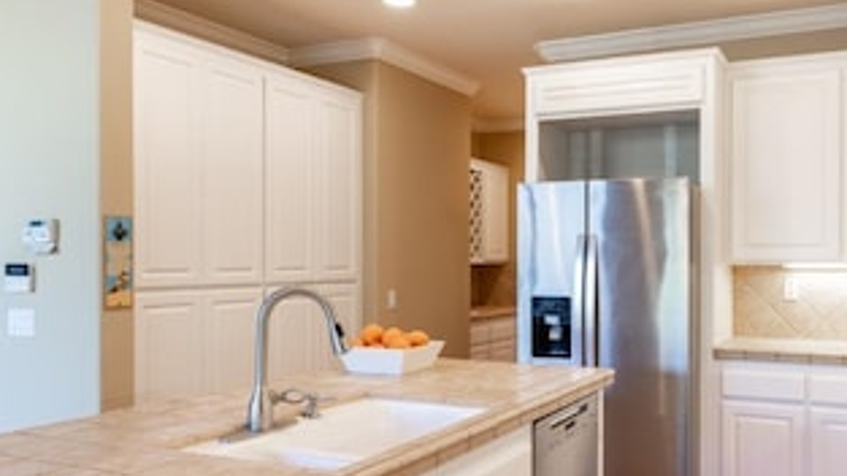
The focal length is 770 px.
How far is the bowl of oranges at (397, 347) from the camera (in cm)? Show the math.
Opposite edges: (340, 355), (438, 357)
Physical size ≈ 33.7 cm
Size in the image = √((438 − 340)² + (357 − 355)²) = 98 px
Distance = focal length × physical size ÷ size in the image = 770 × 33.7 ÷ 98 = 264.8 cm
